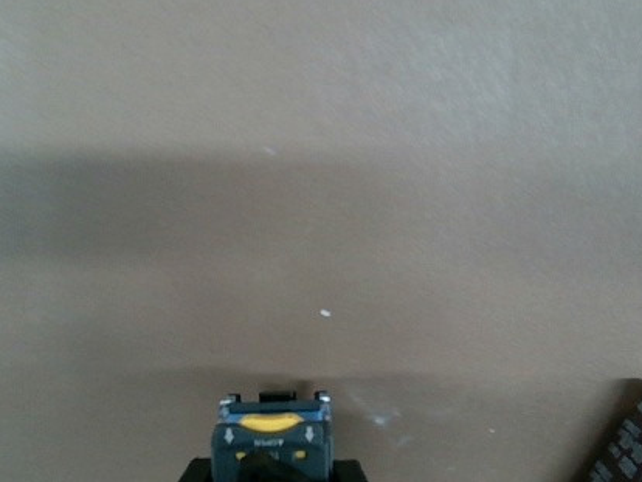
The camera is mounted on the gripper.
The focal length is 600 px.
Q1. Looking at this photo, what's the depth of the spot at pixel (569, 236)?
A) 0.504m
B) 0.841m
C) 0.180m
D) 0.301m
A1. C)

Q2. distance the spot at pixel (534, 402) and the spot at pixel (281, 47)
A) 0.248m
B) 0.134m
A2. B)

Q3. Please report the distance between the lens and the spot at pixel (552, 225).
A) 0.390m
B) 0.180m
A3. B)

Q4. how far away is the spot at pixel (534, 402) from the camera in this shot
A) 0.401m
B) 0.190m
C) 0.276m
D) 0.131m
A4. B)

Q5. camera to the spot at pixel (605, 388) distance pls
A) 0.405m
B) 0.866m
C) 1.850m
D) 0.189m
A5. D)

